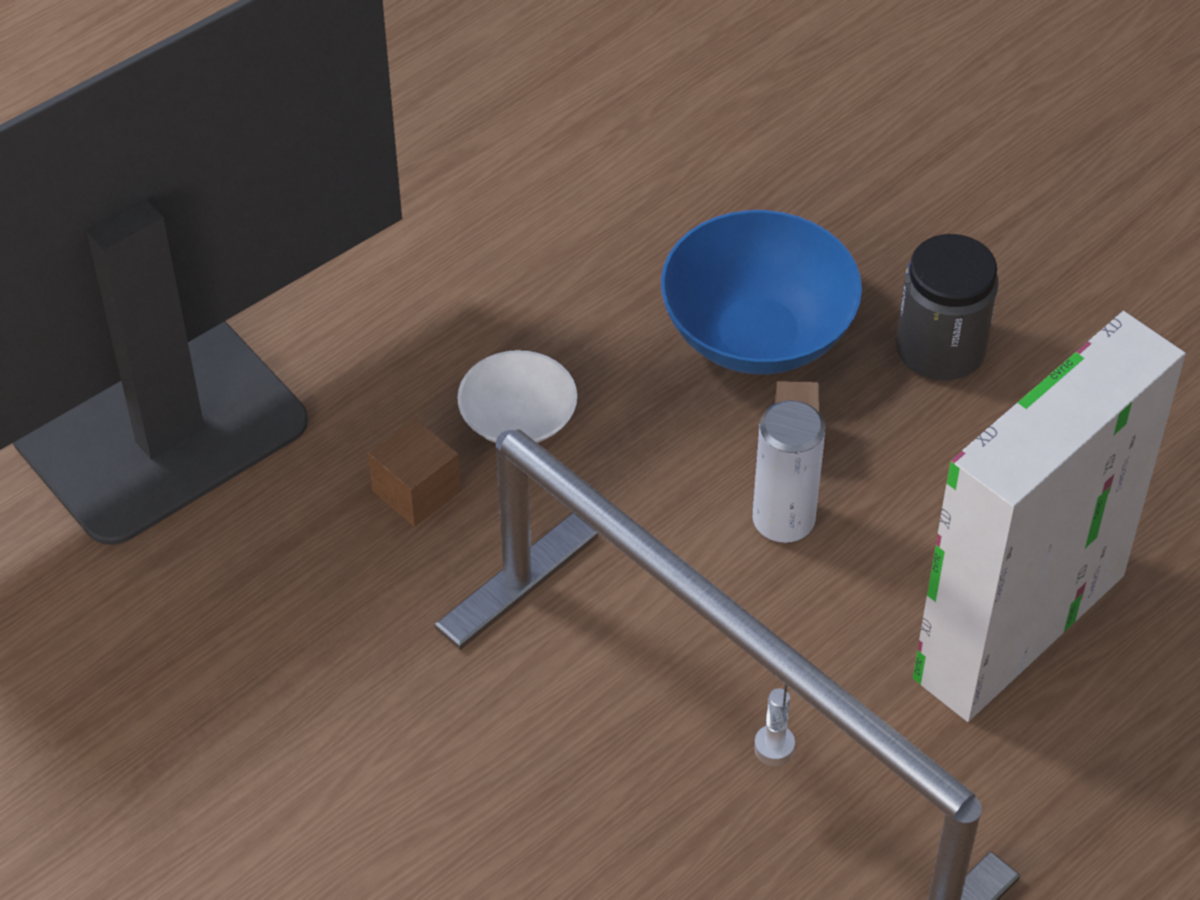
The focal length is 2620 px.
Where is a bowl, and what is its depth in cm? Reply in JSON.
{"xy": [760, 290], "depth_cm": 237.3}
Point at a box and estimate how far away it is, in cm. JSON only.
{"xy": [1044, 513], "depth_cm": 193.1}
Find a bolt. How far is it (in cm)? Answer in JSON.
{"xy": [775, 733], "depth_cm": 198.0}
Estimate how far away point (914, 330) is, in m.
2.277
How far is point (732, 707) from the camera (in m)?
2.112
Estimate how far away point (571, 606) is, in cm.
217.2
